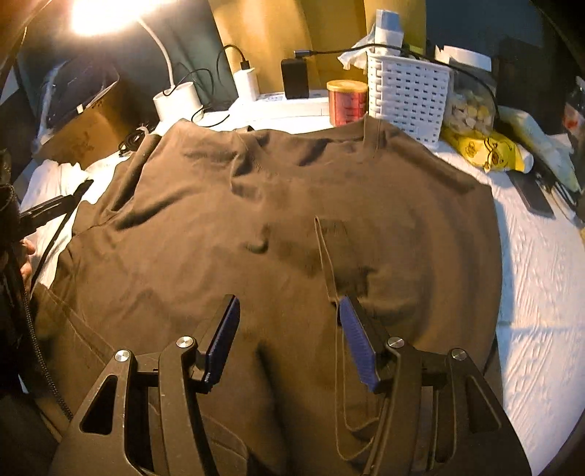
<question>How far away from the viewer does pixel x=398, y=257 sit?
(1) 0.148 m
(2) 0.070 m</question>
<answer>(1)</answer>
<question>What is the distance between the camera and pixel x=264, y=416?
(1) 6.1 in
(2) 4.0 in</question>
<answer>(2)</answer>
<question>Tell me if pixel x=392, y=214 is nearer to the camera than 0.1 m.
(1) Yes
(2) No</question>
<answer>(2)</answer>
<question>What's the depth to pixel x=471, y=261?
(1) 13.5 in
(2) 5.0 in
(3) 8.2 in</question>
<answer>(2)</answer>
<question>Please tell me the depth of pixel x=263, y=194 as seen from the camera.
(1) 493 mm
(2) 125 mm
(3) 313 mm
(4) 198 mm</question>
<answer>(4)</answer>
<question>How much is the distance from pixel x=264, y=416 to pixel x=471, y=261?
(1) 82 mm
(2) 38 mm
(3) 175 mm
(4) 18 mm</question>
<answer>(3)</answer>
